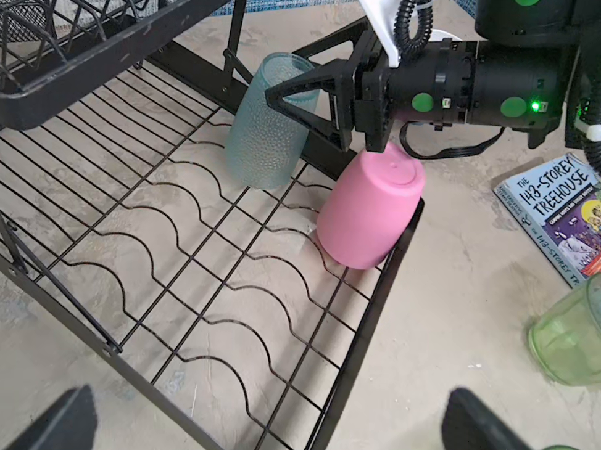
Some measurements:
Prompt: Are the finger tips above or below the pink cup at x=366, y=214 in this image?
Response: below

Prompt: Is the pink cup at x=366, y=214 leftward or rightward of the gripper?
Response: right

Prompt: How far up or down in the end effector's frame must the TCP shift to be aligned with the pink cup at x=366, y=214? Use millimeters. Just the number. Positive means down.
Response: 101

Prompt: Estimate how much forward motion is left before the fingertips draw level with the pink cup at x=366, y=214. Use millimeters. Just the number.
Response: 243

